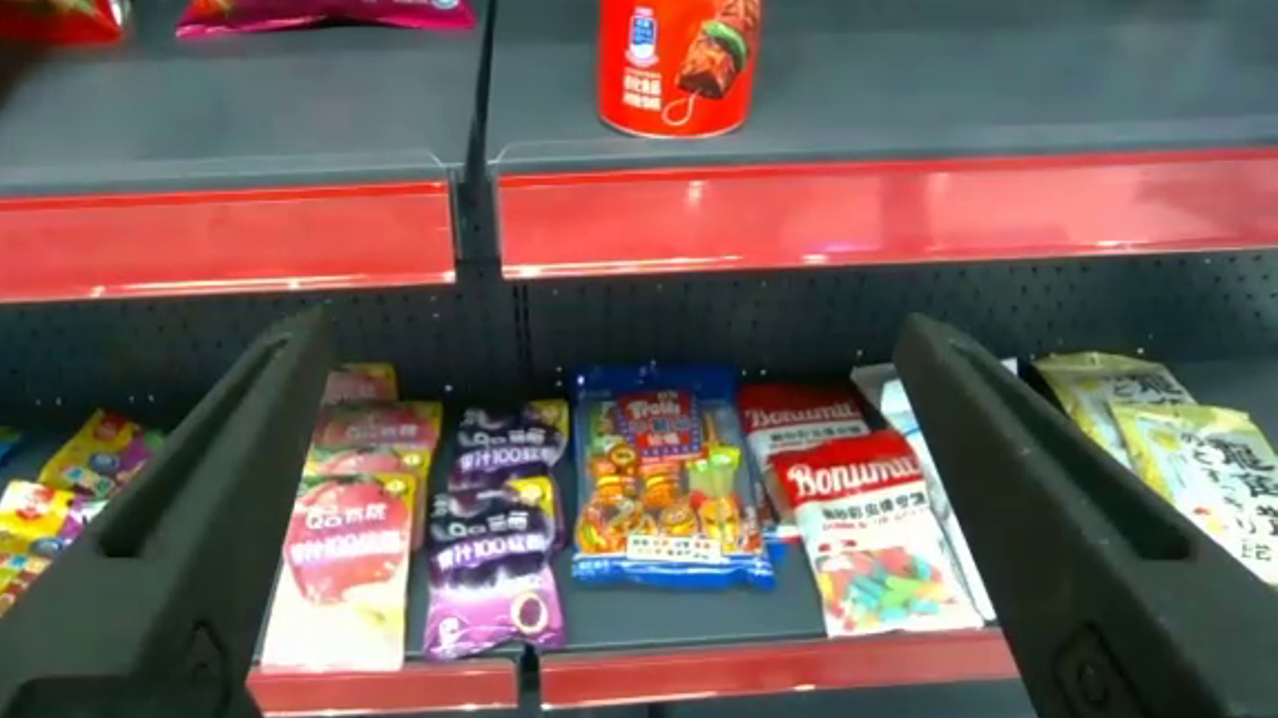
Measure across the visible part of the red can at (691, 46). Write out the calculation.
Physical size: about 6.2 cm
Opposite edges: (598, 46), (757, 46)
Size in the image = 757 - 598 = 159 px
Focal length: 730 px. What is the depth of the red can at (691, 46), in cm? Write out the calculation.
Distance from the camera = focal length * physical size / size in the image = 730 * 6.2 / 159 = 28.5 cm
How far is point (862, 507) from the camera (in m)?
0.613
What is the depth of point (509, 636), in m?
0.560
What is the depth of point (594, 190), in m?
0.278
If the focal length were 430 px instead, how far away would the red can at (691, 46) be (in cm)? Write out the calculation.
Distance from the camera = focal length * physical size / size in the image = 430 * 6.2 / 159 = 16.8 cm
